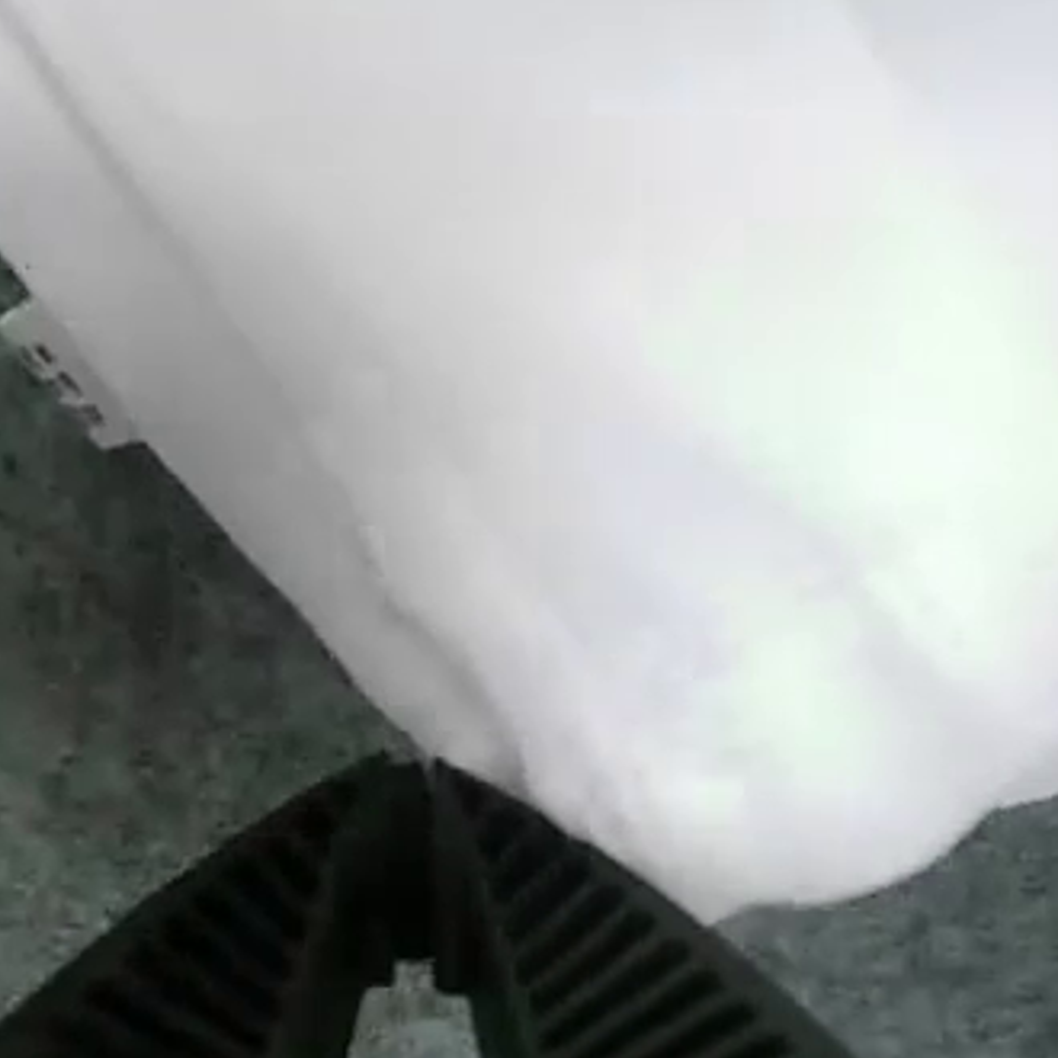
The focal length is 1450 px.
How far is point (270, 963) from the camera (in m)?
0.108
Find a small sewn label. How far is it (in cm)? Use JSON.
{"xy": [49, 354], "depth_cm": 14.0}
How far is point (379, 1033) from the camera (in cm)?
18.9
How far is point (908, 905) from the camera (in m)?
0.168
